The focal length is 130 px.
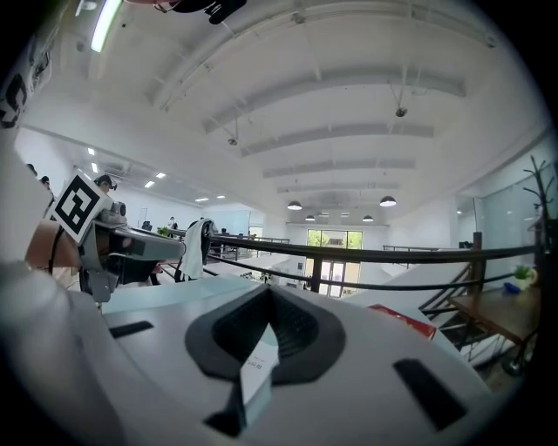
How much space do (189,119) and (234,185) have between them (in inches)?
86.39

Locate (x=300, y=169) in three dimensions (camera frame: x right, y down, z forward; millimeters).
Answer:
(906, -1836, 4421)

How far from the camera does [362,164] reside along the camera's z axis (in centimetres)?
360.0

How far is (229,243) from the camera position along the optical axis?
3.848 feet

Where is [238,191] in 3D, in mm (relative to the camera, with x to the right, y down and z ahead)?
(-1151, -964, 4064)

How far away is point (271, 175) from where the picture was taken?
190.44 inches

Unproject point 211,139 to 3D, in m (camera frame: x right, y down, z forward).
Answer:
(-1.637, -2.121, 2.911)

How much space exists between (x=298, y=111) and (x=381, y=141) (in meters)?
2.318

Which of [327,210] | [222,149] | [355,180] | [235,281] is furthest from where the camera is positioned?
[327,210]

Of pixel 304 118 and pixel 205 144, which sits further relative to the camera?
pixel 205 144

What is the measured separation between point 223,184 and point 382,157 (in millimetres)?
4841

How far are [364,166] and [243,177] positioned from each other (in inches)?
157.19

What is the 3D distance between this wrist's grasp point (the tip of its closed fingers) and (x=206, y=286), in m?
0.743

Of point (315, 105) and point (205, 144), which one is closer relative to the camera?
point (315, 105)

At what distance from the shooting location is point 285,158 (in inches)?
158.63

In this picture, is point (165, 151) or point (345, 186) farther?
point (345, 186)

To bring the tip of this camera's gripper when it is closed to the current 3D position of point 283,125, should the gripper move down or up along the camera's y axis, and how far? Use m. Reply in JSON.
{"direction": "up", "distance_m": 2.377}

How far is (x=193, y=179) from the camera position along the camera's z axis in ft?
9.037

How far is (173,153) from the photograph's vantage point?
7.410 ft

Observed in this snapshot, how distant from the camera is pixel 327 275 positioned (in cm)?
643.7

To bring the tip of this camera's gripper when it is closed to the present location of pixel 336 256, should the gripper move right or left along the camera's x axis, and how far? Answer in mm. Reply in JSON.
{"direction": "right", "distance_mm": 402}

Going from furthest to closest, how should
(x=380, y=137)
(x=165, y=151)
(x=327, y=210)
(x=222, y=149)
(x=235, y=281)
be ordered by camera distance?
(x=327, y=210), (x=222, y=149), (x=380, y=137), (x=165, y=151), (x=235, y=281)

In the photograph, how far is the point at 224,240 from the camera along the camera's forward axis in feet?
3.897

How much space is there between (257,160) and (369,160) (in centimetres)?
368.6

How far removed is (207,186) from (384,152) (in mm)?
5054

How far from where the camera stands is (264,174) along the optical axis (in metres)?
4.954

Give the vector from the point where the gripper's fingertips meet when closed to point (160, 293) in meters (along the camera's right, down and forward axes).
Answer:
(-0.521, 0.281, 0.346)
